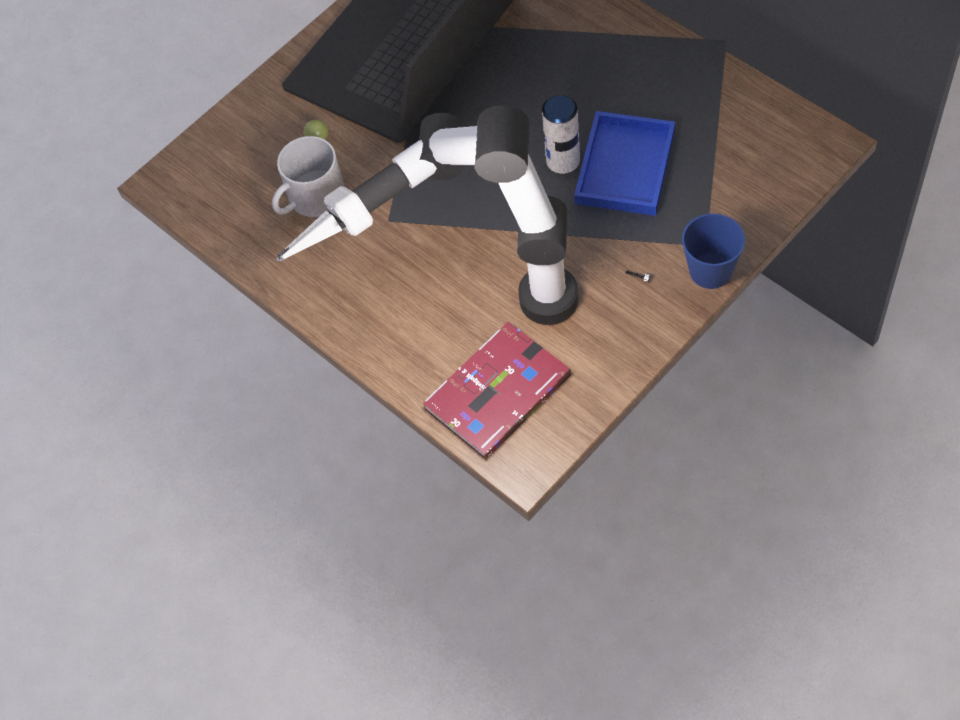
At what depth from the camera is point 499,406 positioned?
2.121 m

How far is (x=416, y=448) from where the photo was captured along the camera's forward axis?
310.5cm

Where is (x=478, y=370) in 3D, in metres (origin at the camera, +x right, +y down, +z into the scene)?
(-0.002, 0.015, 2.153)

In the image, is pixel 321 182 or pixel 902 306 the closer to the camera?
pixel 321 182

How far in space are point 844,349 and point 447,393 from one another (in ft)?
4.205

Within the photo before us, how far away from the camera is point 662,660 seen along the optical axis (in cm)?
283.8

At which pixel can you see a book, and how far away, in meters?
(497, 390), 2.134 meters

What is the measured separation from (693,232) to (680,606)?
970mm

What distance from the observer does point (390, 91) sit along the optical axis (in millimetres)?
2428

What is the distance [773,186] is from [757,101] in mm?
166

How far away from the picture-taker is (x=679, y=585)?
9.541 ft

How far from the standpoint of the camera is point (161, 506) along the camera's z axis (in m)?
3.093

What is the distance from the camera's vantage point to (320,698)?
2.862 meters

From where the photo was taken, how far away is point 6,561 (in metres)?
3.063

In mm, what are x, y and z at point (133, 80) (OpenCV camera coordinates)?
(-852, -688, 3670)

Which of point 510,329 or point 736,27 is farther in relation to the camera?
point 736,27

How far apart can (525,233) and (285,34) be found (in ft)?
6.129

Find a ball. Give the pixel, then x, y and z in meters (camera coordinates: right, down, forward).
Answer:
(316, 129), at (-0.260, -0.366, 2.372)

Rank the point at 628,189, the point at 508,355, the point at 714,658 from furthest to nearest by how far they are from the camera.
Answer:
the point at 714,658
the point at 628,189
the point at 508,355
